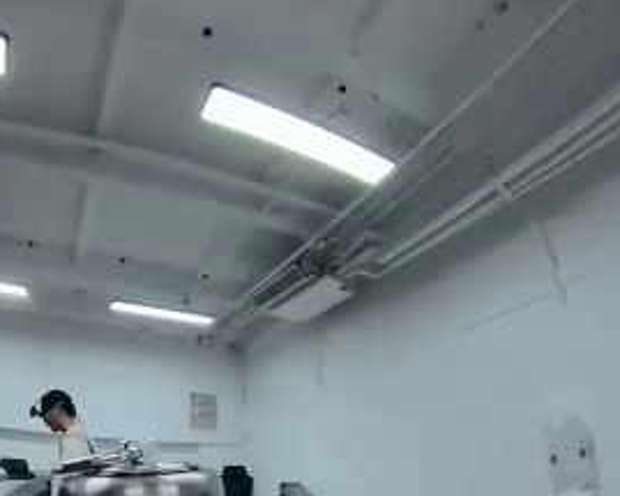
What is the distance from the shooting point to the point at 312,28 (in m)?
2.300

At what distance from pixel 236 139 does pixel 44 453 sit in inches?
162.42

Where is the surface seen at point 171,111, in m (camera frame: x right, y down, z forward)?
(-0.961, -1.063, 2.471)

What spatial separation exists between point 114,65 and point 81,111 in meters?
0.511

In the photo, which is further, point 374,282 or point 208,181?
point 374,282

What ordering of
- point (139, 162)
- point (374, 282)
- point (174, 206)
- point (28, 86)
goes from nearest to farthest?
point (28, 86), point (139, 162), point (174, 206), point (374, 282)

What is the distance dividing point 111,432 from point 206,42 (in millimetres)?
4290

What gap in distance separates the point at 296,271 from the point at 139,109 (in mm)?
2033

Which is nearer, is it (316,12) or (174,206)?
(316,12)

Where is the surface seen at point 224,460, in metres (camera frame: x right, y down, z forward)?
(-1.006, 2.937, 4.223)

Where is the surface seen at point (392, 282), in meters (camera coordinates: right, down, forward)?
(0.803, 0.318, 3.561)

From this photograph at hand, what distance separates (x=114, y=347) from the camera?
13.055 feet

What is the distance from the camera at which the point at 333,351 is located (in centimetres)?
387.5

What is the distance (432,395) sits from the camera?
287.5cm

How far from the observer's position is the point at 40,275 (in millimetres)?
2982

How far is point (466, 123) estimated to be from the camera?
114.73 inches

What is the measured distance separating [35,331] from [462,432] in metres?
4.761

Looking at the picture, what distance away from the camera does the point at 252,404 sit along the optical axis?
4685 mm

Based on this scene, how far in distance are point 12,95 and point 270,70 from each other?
6.139 feet

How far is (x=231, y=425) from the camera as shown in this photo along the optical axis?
4.526 m

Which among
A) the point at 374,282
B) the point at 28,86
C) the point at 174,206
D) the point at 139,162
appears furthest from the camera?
the point at 374,282

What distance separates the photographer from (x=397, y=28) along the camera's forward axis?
2.427 meters

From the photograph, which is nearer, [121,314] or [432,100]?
[432,100]
